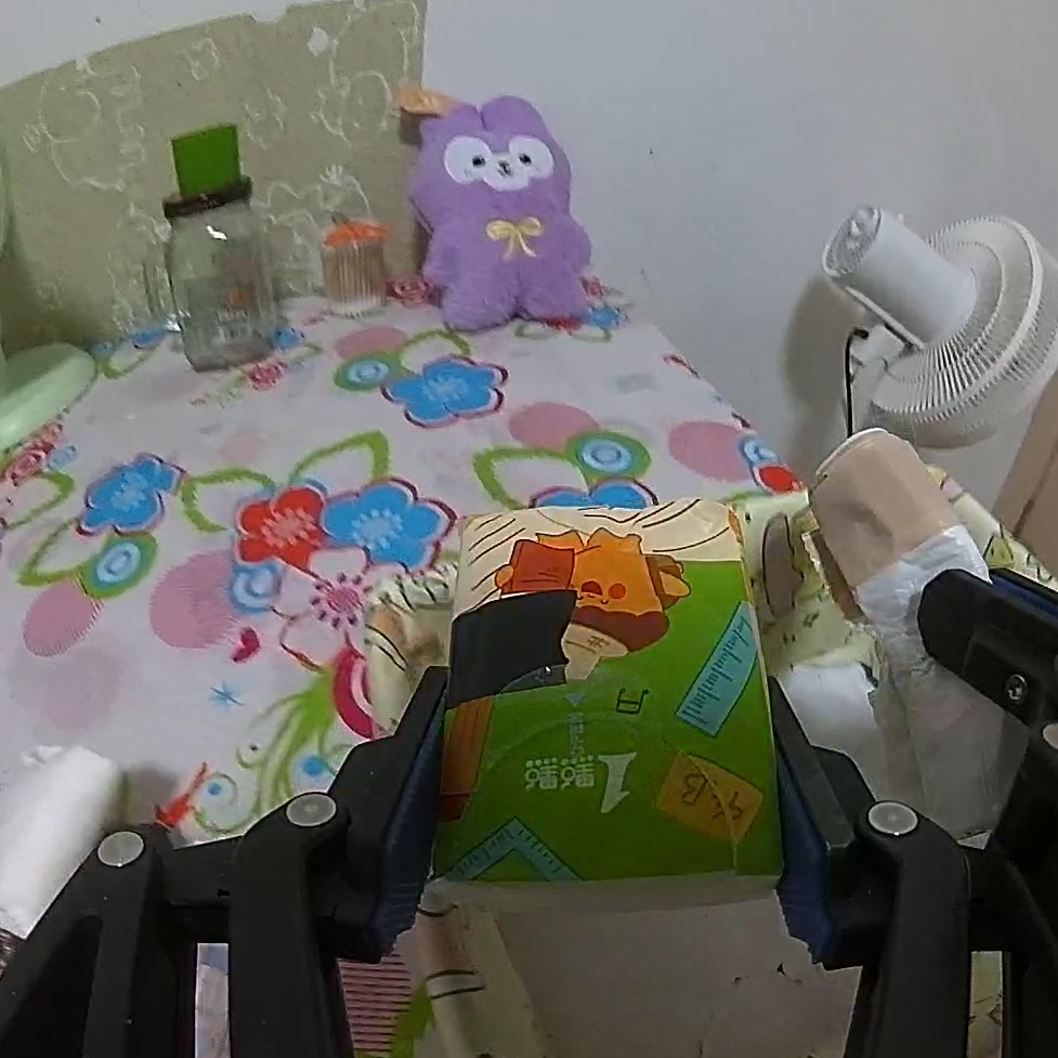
[request] In physical terms, which is narrower: the purple plush or the yellow cartoon tissue pack?
[reply] yellow cartoon tissue pack
[request] Image-space vertical direction of the purple plush relative to the yellow cartoon tissue pack: up or down?
[reply] up
[request] Would you say the yellow cartoon tissue pack is farther from the viewer than the purple plush, or closer to the viewer?
[reply] closer
